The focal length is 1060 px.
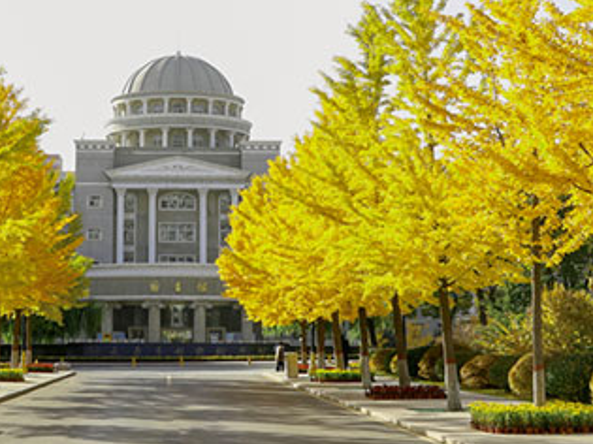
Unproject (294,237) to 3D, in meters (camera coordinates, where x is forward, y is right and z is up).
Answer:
(32.00, -0.07, -0.48)

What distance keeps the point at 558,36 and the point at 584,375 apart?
14629 millimetres

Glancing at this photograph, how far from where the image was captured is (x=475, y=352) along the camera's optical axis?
3879 cm

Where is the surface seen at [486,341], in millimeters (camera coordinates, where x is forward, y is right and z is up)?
(37938, 6547, -4152)

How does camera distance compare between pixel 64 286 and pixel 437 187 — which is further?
pixel 64 286

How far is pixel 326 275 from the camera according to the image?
2765 centimetres

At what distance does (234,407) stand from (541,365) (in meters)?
9.49

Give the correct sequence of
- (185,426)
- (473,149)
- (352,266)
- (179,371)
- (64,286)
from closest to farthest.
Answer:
1. (473,149)
2. (185,426)
3. (352,266)
4. (64,286)
5. (179,371)

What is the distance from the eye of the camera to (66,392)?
34024 mm

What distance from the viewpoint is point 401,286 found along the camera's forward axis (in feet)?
75.0

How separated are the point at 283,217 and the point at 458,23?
57.9 feet

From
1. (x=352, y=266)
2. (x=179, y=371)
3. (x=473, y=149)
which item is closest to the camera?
(x=473, y=149)

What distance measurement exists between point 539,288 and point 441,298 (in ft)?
18.8

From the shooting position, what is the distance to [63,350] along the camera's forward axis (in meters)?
71.8

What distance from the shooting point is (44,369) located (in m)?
49.9

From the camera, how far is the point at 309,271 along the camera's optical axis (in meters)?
30.0

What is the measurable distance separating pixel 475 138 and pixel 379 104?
9548 mm

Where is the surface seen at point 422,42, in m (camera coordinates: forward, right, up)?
(23.09, 2.67, 3.84)

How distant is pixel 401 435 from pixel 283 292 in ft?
61.0

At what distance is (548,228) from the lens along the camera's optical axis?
16.9 meters

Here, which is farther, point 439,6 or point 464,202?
point 439,6

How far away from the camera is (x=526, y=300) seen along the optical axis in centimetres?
5271

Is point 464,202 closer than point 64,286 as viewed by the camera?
Yes
